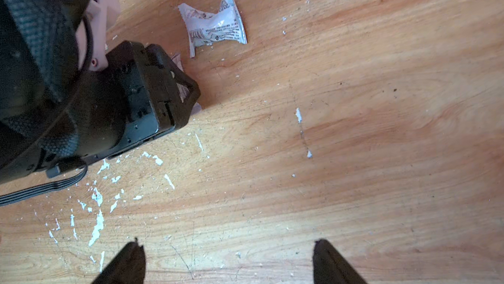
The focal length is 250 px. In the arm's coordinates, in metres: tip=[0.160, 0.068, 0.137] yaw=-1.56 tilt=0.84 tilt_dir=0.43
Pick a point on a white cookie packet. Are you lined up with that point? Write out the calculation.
White cookie packet: at (210, 27)
Spot straight below the gripper: (292, 222)
Error right in the image ≈ -0.064 m
Error up in the image ≈ 0.172 m
Image right, in the arm's axes = (cos(yaw), sin(yaw)) = (cos(-1.56), sin(-1.56)) = (0.011, -1.000)
Image up, in the arm's axes = (-sin(yaw), cos(yaw)) = (1.000, 0.011)
Move = error right · image right + error up · image up = -0.064 · (0.011, -1.000) + 0.172 · (1.000, 0.011) = (0.171, 0.066) m
New position = tip + move = (0.160, 0.068) + (0.171, 0.066) = (0.331, 0.134) m
Length of the move = √(0.171² + 0.066²) = 0.183 m
Lined up (within 0.02 m)? 0.183 ≥ 0.02, so no
